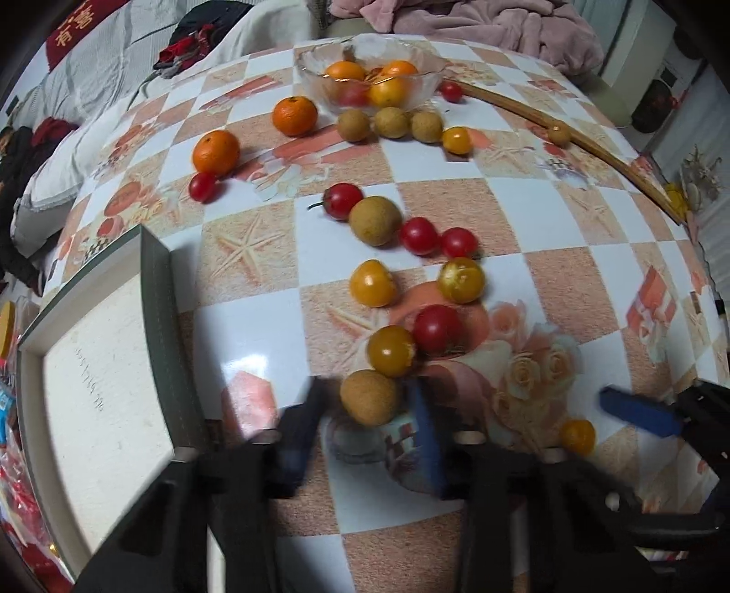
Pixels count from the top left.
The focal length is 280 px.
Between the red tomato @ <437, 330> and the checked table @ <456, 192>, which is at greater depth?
checked table
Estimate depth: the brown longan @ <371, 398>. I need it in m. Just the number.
0.106
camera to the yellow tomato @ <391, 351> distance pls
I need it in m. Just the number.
0.112
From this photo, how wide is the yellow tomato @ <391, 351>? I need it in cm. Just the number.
2.1
